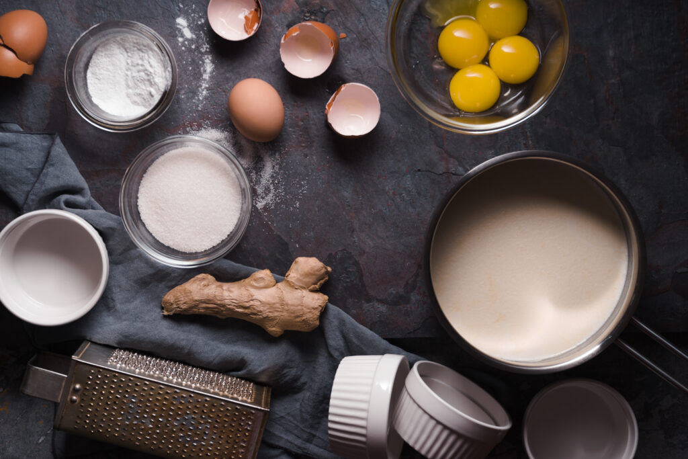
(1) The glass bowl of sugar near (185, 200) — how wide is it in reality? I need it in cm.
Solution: 11.0
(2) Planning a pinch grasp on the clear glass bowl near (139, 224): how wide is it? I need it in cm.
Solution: 11.0
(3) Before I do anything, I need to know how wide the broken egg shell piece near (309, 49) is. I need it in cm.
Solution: 4.5
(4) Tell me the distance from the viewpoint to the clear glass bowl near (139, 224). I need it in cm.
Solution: 52.8
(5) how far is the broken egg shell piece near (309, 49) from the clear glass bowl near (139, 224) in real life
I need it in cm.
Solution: 20.5
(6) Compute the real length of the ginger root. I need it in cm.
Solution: 13.2
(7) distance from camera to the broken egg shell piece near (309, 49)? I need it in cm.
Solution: 51.6
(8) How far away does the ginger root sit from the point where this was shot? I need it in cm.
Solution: 49.8
